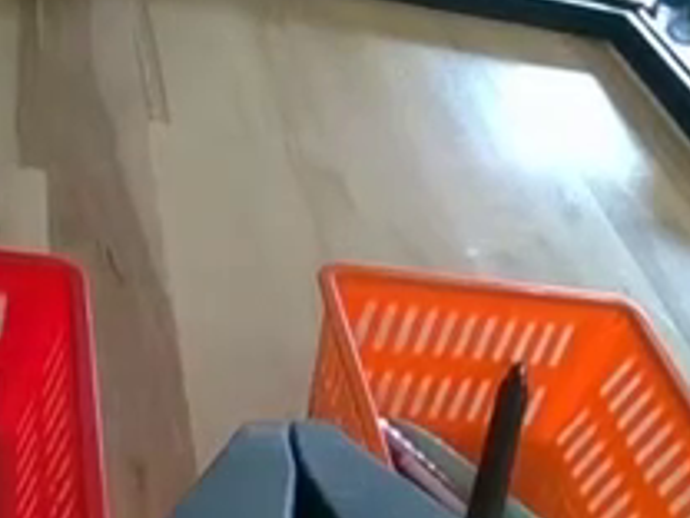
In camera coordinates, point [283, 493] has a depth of 0.085 m.
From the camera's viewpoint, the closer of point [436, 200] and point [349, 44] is point [436, 200].
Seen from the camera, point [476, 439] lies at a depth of 0.368 m.
